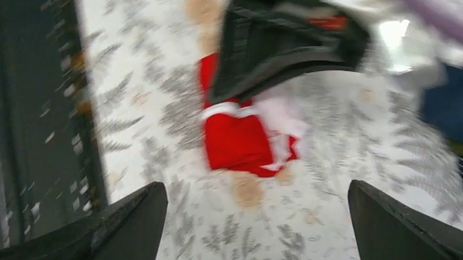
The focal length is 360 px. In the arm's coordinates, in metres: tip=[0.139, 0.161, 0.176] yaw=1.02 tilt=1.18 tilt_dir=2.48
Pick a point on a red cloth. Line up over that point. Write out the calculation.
Red cloth: at (236, 142)
Where the gripper would land: (208, 222)
Error right in the picture: about 0.015 m
Error up in the picture: about 0.061 m
Picture right, in the arm's axes = (cos(yaw), sin(yaw)) = (cos(1.02), sin(1.02)) = (0.523, 0.852)
Picture up, in the arm's axes = (-sin(yaw), cos(yaw)) = (-0.852, 0.523)
Move = error right * picture right + error up * picture up = 0.015 * (0.523, 0.852) + 0.061 * (-0.852, 0.523) = (-0.044, 0.045) m
Target = tip + move = (0.139, 0.161) + (-0.044, 0.045) = (0.095, 0.206) m
Length of the move = sqrt((-0.044)^2 + 0.045^2) = 0.063 m
Lined up already (within 0.02 m)? 0.063 >= 0.02, so no
